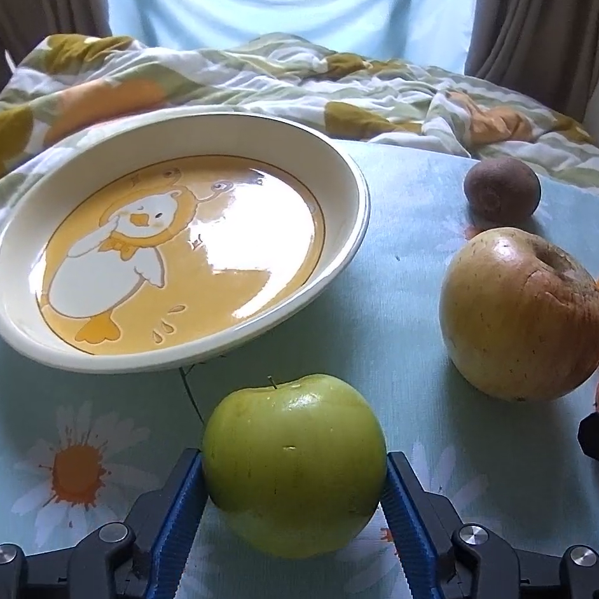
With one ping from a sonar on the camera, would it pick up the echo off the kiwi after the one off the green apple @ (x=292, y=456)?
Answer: yes
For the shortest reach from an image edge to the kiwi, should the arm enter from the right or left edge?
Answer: right
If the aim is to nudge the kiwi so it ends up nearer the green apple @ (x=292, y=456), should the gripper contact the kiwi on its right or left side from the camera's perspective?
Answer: right
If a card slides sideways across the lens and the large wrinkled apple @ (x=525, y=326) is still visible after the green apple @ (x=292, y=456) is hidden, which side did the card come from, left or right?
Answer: left
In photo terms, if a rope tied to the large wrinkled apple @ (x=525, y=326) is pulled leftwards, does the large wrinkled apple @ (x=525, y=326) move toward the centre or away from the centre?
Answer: toward the centre
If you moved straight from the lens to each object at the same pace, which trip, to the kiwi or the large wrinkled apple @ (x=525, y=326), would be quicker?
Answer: the large wrinkled apple
